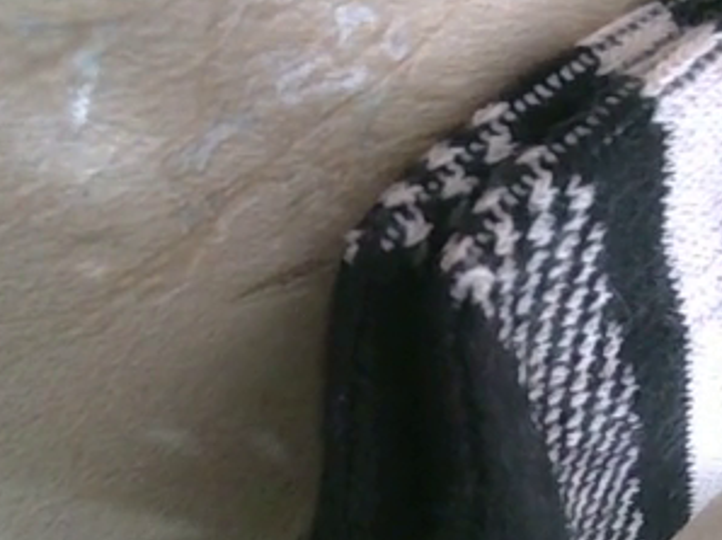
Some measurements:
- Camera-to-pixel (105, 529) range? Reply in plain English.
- The camera sees pixel (105, 529) at a depth of 8.6 cm.
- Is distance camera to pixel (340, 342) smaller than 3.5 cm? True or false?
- False
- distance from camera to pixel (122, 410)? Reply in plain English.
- The distance from the camera to pixel (122, 410) is 8.0 cm.
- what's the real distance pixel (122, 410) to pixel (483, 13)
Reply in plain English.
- The direct distance between pixel (122, 410) and pixel (483, 13) works out to 4.4 cm.
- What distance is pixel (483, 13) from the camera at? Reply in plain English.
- The distance between the lens and pixel (483, 13) is 7.7 cm.
